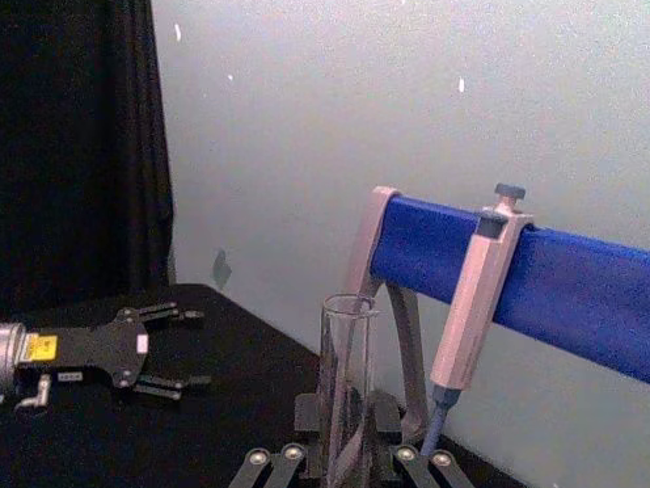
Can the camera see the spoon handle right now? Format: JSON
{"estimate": false}
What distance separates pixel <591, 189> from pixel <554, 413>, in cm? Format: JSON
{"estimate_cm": 20.0}
